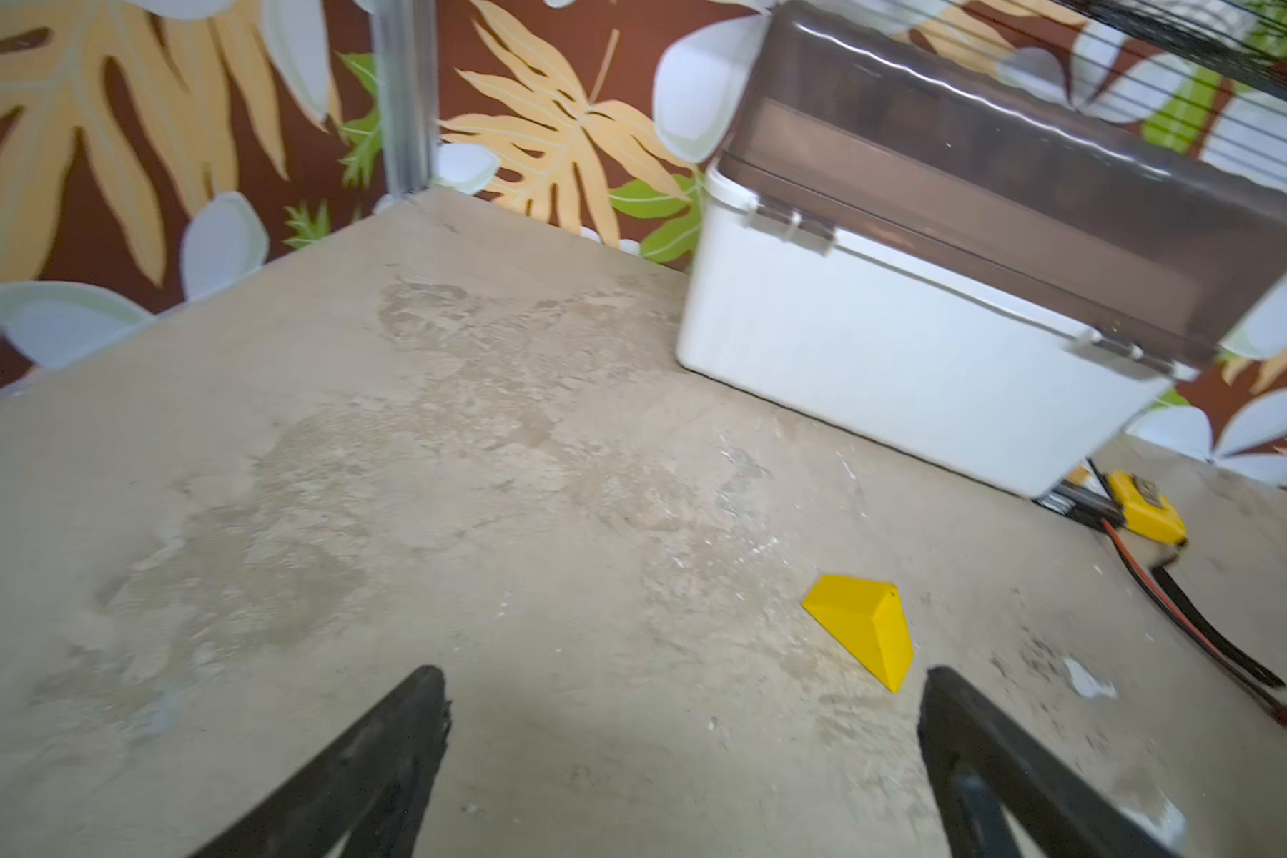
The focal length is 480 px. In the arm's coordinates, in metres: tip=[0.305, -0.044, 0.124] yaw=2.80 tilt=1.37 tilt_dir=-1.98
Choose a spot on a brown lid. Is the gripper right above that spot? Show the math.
Brown lid: at (994, 183)
Where the gripper would land: (581, 857)
Offset right in the image: about 0.162 m
Offset up in the image: about 0.243 m
Image right, in the arm's axes = (cos(yaw), sin(yaw)) = (cos(2.80), sin(2.80)) = (-0.942, 0.335)
Image up, in the arm's axes = (-sin(yaw), cos(yaw)) = (-0.335, -0.942)
Move = offset right * image right + offset up * image up = 0.162 * (-0.942, 0.335) + 0.243 * (-0.335, -0.942) = (-0.234, -0.175) m
Goal = tip + move = (0.305, -0.044) + (-0.234, -0.175) = (0.071, -0.219) m
Length of the move = sqrt((-0.234)^2 + (-0.175)^2) = 0.292 m
Lined up (within 0.02 m)? 0.292 >= 0.02, so no
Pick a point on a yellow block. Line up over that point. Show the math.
Yellow block: at (855, 605)
Where the gripper would land: (581, 857)
Offset right in the image: about 0.119 m
Offset up in the image: about 0.092 m
Image right, in the arm's axes = (cos(yaw), sin(yaw)) = (cos(2.80), sin(2.80)) = (-0.942, 0.335)
Image up, in the arm's axes = (-sin(yaw), cos(yaw)) = (-0.335, -0.942)
Move = offset right * image right + offset up * image up = 0.119 * (-0.942, 0.335) + 0.092 * (-0.335, -0.942) = (-0.143, -0.047) m
Goal = tip + move = (0.305, -0.044) + (-0.143, -0.047) = (0.162, -0.091) m
Length of the move = sqrt((-0.143)^2 + (-0.047)^2) = 0.151 m
Already lined up (within 0.02 m)? 0.151 >= 0.02, so no
